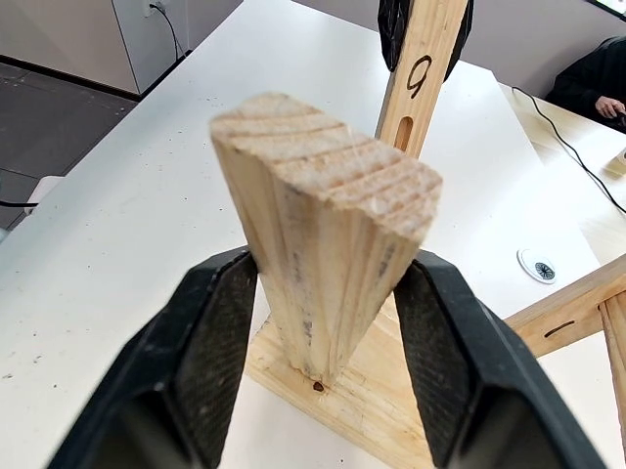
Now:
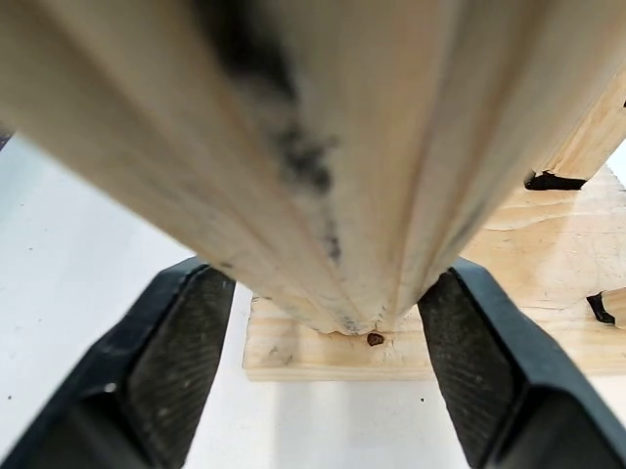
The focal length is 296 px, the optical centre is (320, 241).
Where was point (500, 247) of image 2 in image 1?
hidden
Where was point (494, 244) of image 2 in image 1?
hidden
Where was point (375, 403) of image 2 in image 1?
[311, 453]
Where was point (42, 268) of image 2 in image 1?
[93, 283]
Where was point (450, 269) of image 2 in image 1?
on the gripper
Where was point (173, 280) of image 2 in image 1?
on the gripper
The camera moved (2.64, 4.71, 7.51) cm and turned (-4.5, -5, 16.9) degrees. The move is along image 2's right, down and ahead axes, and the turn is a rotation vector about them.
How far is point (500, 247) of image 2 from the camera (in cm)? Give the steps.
Same point in image 1: hidden, so can't triangulate
Depth by eye ≈ 15.6 cm
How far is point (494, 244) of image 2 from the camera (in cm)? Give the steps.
Same point in image 1: hidden, so can't triangulate
Depth by eye ≈ 15.8 cm
